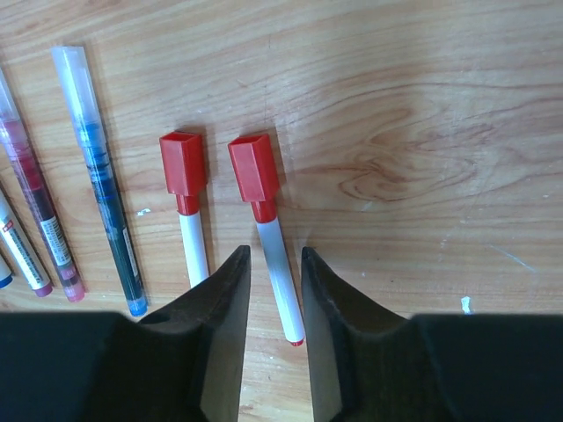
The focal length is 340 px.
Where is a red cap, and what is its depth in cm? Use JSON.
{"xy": [180, 147], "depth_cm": 13.0}
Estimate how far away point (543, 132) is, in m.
0.10
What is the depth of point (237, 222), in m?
0.15
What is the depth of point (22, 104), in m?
0.16
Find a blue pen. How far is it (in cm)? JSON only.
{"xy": [71, 63], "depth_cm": 13.4}
